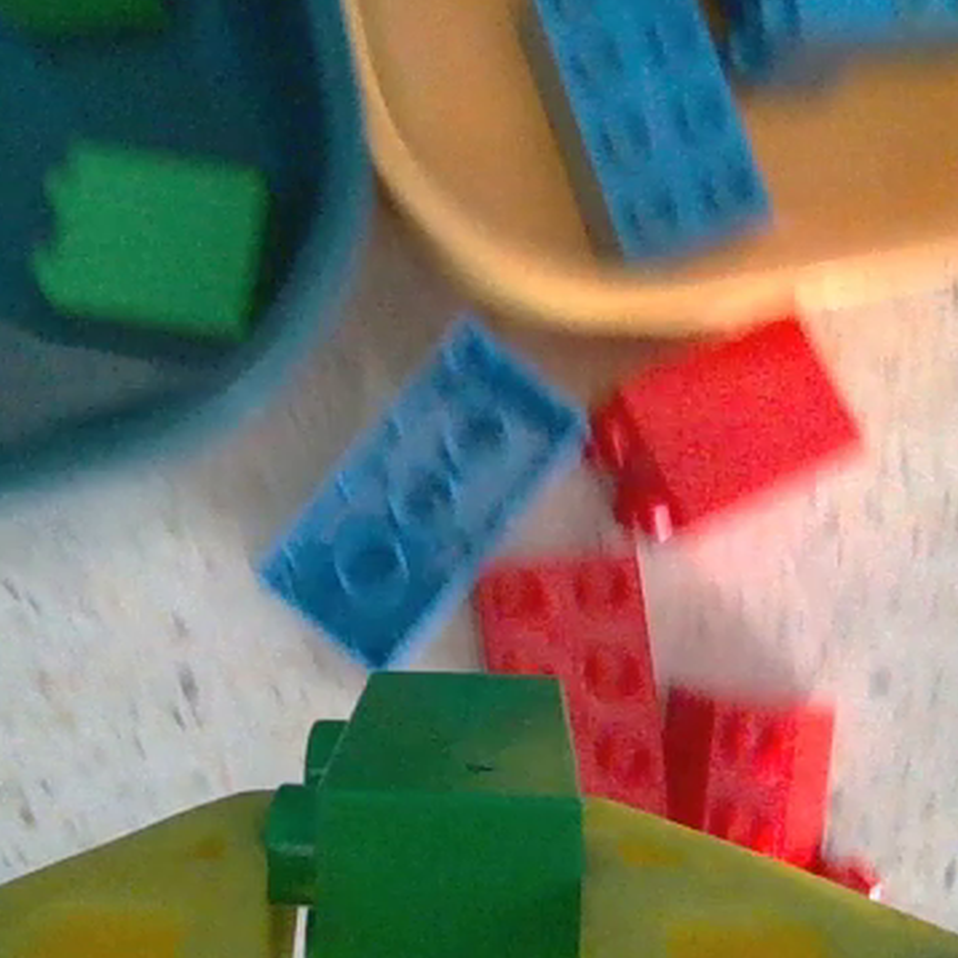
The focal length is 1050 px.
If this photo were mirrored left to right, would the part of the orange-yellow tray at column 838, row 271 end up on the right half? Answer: No.
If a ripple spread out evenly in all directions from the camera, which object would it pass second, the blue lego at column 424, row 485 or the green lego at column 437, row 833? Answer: The blue lego.
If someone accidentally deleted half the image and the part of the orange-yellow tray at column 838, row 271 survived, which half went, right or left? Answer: Left.
